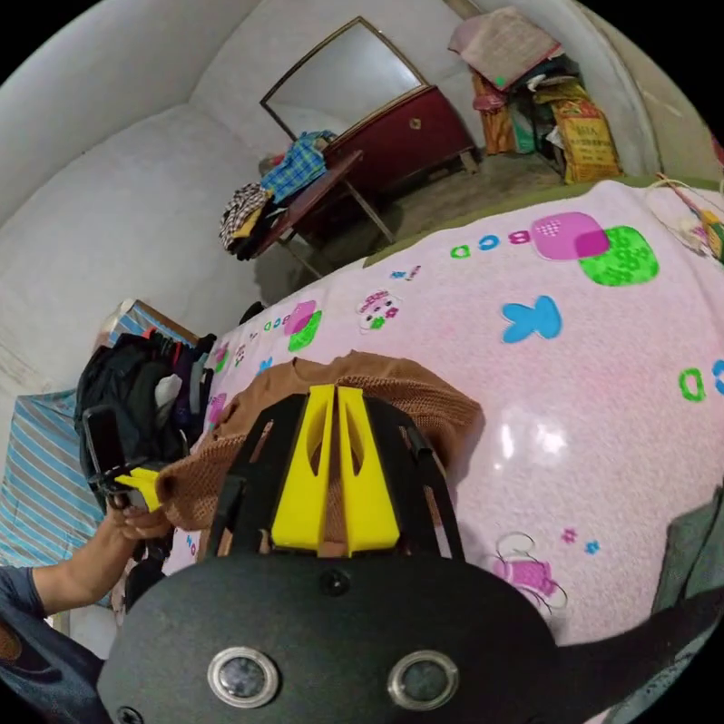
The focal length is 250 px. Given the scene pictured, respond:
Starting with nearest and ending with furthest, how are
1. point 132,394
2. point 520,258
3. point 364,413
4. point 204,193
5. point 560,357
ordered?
point 364,413, point 560,357, point 520,258, point 132,394, point 204,193

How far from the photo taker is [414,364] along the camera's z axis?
0.349 m

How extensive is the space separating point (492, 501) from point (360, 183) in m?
2.743

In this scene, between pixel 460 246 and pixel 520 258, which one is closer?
pixel 520 258

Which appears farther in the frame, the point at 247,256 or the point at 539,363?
the point at 247,256

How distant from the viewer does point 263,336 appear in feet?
2.620

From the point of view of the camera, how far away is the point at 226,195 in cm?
211.0

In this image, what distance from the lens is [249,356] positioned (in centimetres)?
79.7

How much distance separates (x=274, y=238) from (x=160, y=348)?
898 mm

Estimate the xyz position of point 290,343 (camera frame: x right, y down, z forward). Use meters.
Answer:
(-0.182, -0.050, 0.639)

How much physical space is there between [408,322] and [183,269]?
223.3 centimetres

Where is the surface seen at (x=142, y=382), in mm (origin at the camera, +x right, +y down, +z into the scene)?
(-799, 59, 712)

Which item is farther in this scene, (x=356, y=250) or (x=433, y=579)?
(x=356, y=250)

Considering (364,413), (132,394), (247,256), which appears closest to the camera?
(364,413)

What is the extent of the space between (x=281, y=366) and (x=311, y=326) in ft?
0.400

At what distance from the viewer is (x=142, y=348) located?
88.9cm

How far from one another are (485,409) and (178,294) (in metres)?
2.304

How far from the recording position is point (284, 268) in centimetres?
263.0

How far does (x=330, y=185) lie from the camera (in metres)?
1.231

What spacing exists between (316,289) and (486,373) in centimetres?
54.8

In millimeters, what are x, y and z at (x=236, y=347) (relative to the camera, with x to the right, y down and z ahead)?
(-505, -68, 951)

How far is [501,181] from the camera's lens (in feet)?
5.020

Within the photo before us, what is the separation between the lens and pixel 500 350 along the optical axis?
0.291m
